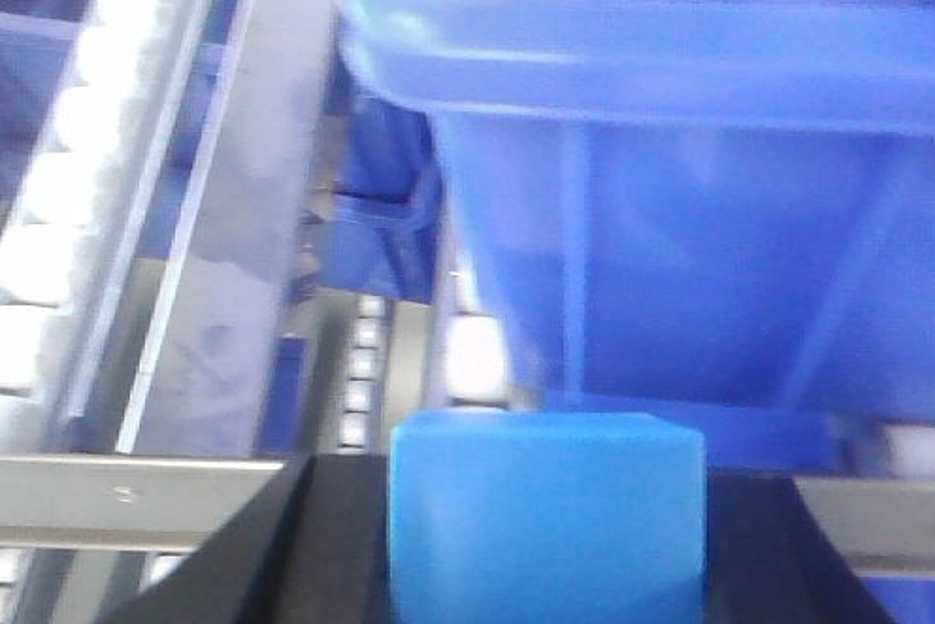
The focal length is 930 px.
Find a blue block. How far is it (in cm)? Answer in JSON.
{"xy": [551, 581], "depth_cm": 9.9}
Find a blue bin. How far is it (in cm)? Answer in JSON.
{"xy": [745, 168], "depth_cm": 20.4}
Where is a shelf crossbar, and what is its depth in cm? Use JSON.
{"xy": [89, 498], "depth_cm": 30.3}
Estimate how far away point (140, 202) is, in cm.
40.3
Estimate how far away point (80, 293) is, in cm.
36.6
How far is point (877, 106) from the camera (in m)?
0.169
